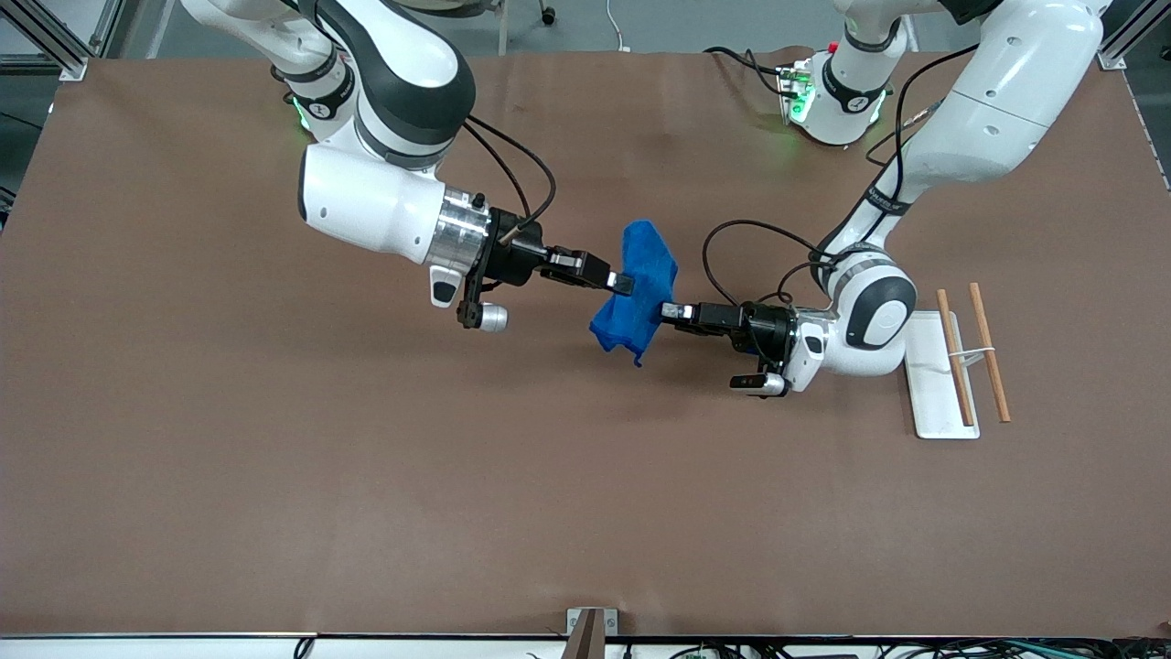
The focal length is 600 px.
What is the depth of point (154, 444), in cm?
108.7
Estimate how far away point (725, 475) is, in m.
1.045
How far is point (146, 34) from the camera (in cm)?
254.1
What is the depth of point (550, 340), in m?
1.142
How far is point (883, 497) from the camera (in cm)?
102.7
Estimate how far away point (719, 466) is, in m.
1.051
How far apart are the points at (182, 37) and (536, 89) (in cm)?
213.7
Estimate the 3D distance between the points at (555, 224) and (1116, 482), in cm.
110.3
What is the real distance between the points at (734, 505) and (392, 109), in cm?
82.7
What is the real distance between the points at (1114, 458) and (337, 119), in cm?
158.2
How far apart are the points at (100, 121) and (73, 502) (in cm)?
84.8
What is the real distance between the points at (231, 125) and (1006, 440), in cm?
169.4
